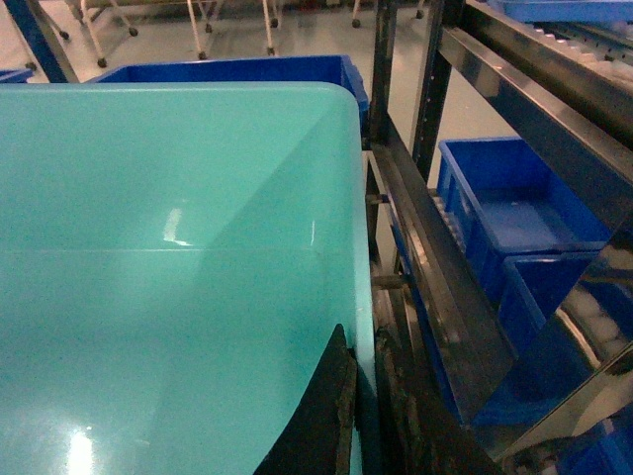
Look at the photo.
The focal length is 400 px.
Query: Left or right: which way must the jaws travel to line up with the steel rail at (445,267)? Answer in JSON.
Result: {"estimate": "right"}
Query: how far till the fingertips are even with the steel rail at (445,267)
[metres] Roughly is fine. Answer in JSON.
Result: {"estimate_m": 0.32}
